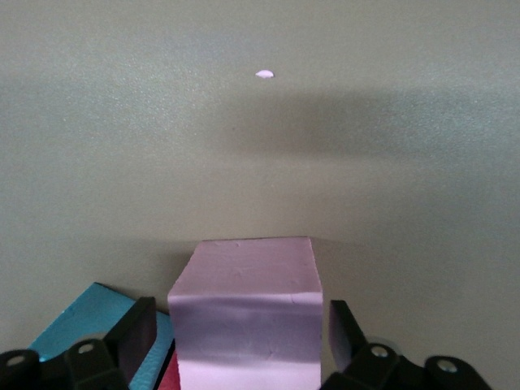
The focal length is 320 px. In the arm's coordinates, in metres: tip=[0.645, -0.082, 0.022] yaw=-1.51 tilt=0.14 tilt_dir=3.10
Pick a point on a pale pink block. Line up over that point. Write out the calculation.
Pale pink block: pixel (244, 318)
Going straight down, the gripper lands at: (242, 317)
Offset right in the picture ≈ 0.004 m
Offset up in the picture ≈ 0.021 m
Picture right, in the arm's axes = (cos(yaw), sin(yaw)) = (cos(-1.51), sin(-1.51)) = (0.061, -0.998)
Picture up, in the arm's axes = (-sin(yaw), cos(yaw)) = (0.998, 0.061)
Move = offset right × picture right + offset up × picture up = 0.004 × (0.061, -0.998) + 0.021 × (0.998, 0.061) = (0.021, -0.003) m
New position = tip + move = (0.645, -0.082) + (0.021, -0.003) = (0.666, -0.085) m
Distance to move = √(0.021² + (-0.003)²) = 0.021 m
Lined up to begin with (within 0.02 m)? 0.021 ≥ 0.02, so no
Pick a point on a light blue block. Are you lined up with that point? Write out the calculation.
Light blue block: pixel (85, 321)
Going straight down, the gripper lands at: (242, 317)
Offset right in the picture ≈ -0.082 m
Offset up in the picture ≈ 0.000 m
Picture right, in the arm's axes = (cos(yaw), sin(yaw)) = (cos(-1.51), sin(-1.51)) = (0.061, -0.998)
Picture up, in the arm's axes = (-sin(yaw), cos(yaw)) = (0.998, 0.061)
Move = offset right × picture right + offset up × picture up = -0.082 × (0.061, -0.998) + 0.000 × (0.998, 0.061) = (-0.005, 0.082) m
New position = tip + move = (0.645, -0.082) + (-0.005, 0.082) = (0.640, 0.000) m
Distance to move = √((-0.005)² + 0.082²) = 0.082 m
Lined up (within 0.02 m)? 0.082 ≥ 0.02, so no
